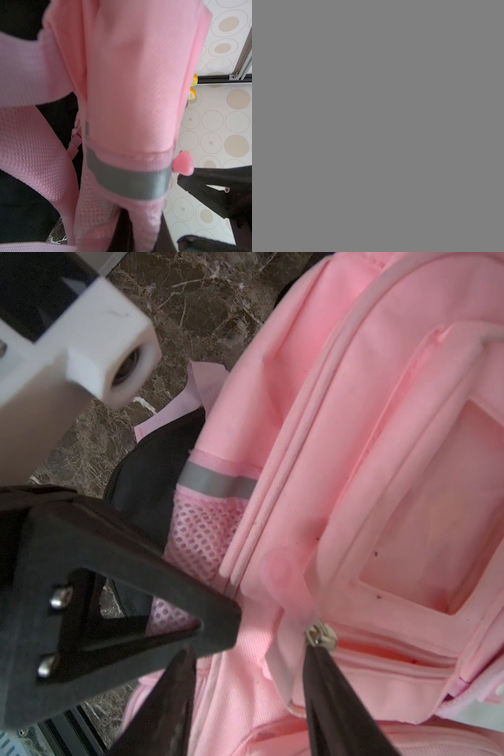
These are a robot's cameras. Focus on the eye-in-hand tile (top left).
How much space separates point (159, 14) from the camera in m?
0.047

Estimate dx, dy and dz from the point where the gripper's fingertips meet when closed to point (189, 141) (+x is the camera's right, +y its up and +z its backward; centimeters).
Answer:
(34.7, -3.3, -65.9)

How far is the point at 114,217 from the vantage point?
89 mm

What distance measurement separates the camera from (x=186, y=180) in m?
0.107

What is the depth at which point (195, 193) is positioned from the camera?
11.6 centimetres

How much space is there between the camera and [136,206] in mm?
69

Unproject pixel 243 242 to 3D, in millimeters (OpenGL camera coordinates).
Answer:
(104, -96, -114)

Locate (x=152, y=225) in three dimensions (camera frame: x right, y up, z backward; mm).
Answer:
(13, -44, -65)

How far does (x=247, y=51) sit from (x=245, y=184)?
64.5 centimetres

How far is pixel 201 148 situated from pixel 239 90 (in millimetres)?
348

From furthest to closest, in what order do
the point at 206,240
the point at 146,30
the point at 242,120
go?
the point at 242,120, the point at 206,240, the point at 146,30

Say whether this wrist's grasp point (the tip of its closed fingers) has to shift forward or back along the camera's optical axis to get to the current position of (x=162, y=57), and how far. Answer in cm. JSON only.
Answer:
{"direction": "back", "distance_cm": 4.3}

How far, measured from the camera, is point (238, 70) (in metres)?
0.629

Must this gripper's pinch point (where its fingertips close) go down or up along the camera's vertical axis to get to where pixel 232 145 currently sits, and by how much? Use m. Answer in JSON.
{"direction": "down", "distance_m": 0.043}

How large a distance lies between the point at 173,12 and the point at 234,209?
0.157 m

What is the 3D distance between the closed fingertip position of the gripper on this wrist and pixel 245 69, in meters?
0.782

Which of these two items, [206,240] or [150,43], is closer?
[150,43]

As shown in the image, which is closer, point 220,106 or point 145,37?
point 145,37

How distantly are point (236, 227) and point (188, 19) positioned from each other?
171 mm

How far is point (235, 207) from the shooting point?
0.119 meters

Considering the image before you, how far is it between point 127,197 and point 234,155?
79.7cm

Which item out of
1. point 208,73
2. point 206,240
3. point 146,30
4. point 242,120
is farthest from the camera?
point 208,73

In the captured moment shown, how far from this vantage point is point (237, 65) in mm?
606

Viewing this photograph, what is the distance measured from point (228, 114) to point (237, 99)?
0.291 ft

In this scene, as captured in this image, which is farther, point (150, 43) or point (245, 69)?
point (245, 69)

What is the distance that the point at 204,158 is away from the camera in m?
0.708

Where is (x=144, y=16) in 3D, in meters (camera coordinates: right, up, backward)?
(0.007, 0.035, -0.048)
